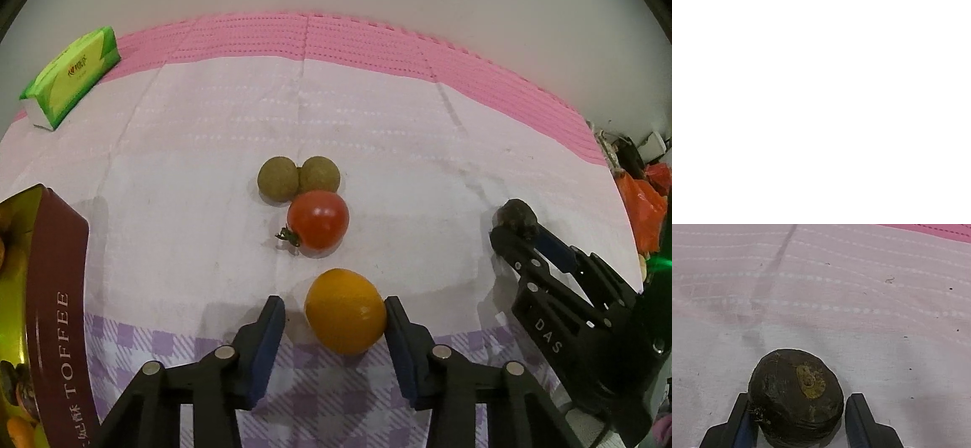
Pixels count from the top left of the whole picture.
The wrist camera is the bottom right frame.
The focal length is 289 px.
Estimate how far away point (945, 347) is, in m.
0.145
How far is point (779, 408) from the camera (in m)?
0.101
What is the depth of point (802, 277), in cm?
18.0
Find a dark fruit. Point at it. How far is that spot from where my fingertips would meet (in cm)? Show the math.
Where the fingertips would meet: at (800, 407), depth ~ 12.9 cm
Dark fruit: at (795, 400), depth ~ 10.1 cm
Forward = object depth - fingertip depth = 10.1 - 12.9 = -2.8 cm
Right of the fingertips ~ -0.2 cm
Down from the fingertips ~ -1.0 cm
Total distance = sqrt(forward**2 + right**2 + down**2) = sqrt((-2.8)**2 + (-0.2)**2 + (-1.0)**2) = 3.0 cm
